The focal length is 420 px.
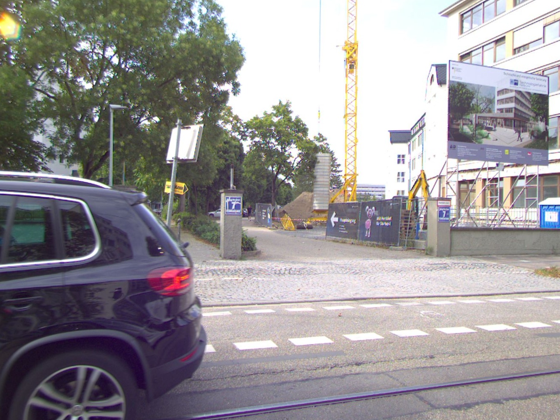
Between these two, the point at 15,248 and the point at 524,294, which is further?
the point at 524,294

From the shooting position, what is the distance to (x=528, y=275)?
11.3 metres

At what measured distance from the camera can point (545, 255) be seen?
15.2m

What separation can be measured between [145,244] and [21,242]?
2.33 ft

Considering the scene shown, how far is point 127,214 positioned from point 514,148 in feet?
57.9

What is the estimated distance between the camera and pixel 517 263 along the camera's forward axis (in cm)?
1327

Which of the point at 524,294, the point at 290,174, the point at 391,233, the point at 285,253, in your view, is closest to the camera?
the point at 524,294

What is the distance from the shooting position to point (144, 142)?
53.6ft

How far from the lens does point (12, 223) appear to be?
2.64 metres

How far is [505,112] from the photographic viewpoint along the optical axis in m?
16.9

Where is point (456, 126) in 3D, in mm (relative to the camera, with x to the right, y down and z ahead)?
(6562, -2973, 15997)

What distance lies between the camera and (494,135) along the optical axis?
54.6 ft

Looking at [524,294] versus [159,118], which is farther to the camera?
[159,118]

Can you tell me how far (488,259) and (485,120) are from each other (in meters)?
5.60

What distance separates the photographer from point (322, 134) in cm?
4194

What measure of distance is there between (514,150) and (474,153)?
198cm

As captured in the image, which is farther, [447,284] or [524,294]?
[447,284]

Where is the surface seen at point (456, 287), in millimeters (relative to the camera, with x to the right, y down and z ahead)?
(3851, 1626, 9423)

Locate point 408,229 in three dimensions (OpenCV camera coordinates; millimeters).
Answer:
(5297, 757, 17699)

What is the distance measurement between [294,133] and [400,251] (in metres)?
27.7

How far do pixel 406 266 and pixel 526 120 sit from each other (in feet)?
31.2

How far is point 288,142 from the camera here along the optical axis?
131 ft

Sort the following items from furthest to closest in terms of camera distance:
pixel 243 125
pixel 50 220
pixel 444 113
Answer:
pixel 243 125 > pixel 444 113 > pixel 50 220
